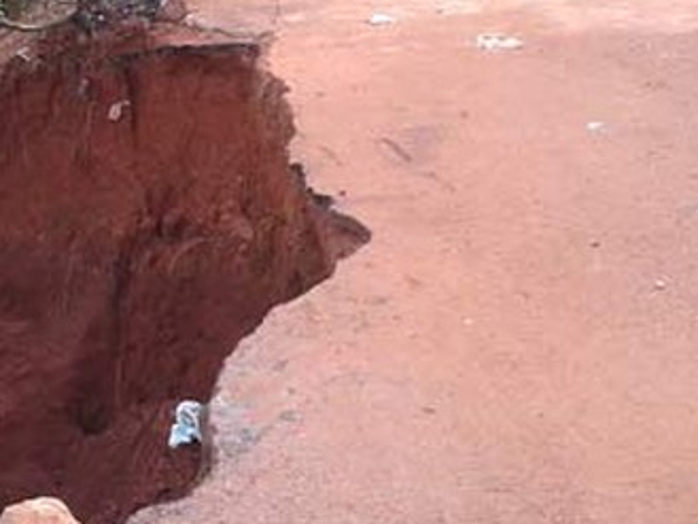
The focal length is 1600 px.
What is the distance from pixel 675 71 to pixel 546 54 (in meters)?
0.47

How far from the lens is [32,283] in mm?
5867

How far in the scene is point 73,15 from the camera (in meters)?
5.88

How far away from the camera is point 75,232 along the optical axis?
586cm

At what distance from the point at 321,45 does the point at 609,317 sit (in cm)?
229

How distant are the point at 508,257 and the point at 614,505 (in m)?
1.16

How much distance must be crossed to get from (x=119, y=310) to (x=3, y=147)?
728 mm

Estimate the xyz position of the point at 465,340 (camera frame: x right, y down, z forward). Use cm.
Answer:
(28, 19, 387)

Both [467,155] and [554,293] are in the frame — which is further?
[467,155]

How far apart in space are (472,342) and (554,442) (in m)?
0.47

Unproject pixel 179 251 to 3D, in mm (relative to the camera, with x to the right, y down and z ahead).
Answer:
(-608, -39, 5715)

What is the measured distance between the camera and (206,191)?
5.75 m

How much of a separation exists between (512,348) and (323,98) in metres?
1.83

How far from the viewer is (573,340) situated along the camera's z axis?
12.6ft

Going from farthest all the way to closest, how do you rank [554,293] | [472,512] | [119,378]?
1. [119,378]
2. [554,293]
3. [472,512]

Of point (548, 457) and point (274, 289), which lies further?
point (274, 289)

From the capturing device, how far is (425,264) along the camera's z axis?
14.0 feet

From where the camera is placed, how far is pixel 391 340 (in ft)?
12.7

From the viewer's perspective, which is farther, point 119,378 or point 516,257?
point 119,378

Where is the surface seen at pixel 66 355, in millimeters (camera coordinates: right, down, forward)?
(-1021, 337, 5736)

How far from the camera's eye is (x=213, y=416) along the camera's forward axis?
11.7 ft

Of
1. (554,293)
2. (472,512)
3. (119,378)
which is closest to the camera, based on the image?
(472,512)

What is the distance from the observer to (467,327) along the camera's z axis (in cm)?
392
